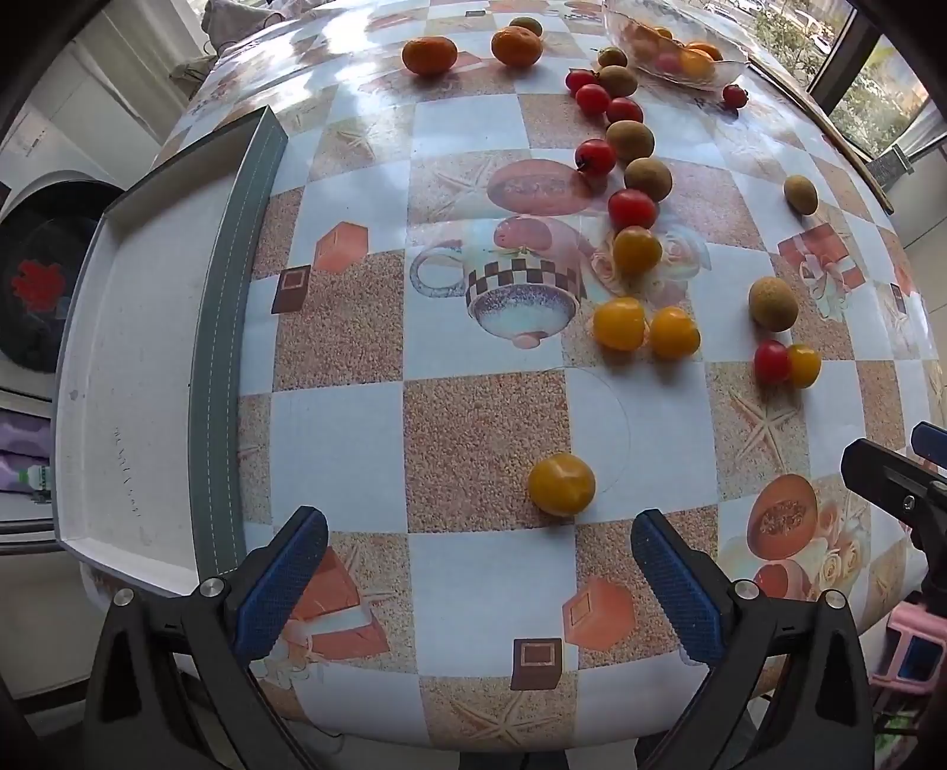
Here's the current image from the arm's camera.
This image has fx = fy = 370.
| grip width for the yellow tomato near (560, 482) | 2cm |
| the white tray camera depth | 14cm |
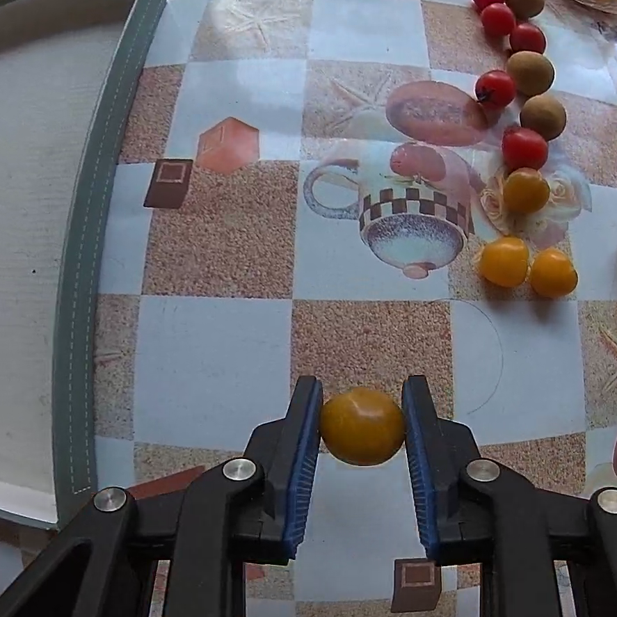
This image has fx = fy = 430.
| the yellow tomato near (503, 262) camera depth | 16cm |
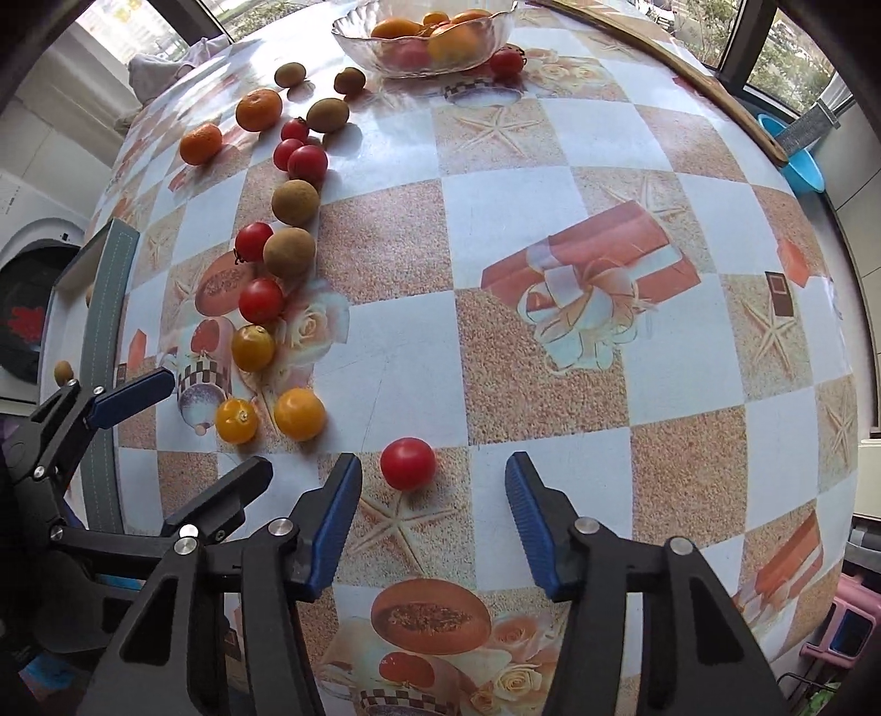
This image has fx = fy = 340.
| the red cherry tomato near (408, 463) camera depth | 12cm |
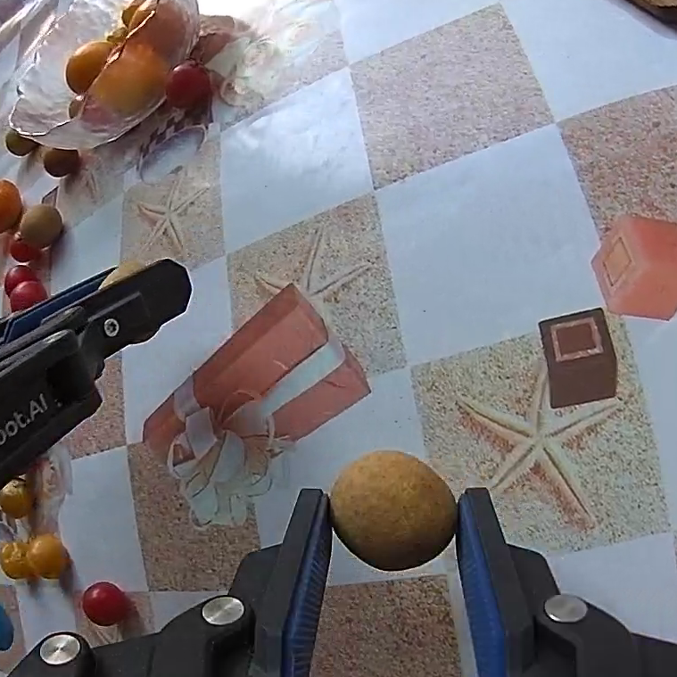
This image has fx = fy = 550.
| the round tan fruit near (396, 515) camera depth | 11cm |
